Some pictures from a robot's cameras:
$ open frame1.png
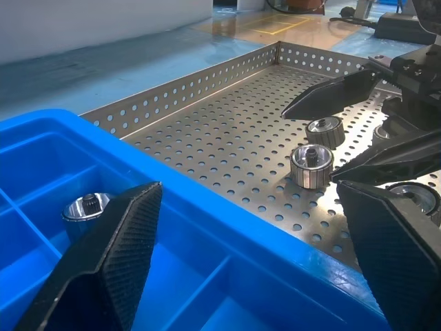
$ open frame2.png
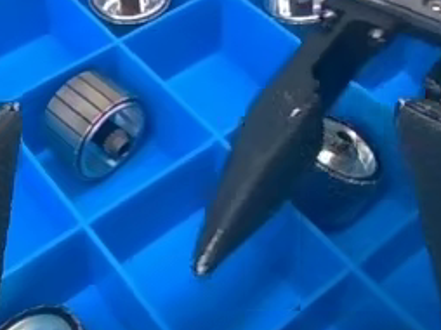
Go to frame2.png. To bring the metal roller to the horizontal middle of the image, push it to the right.
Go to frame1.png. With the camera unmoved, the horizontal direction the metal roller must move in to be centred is left.
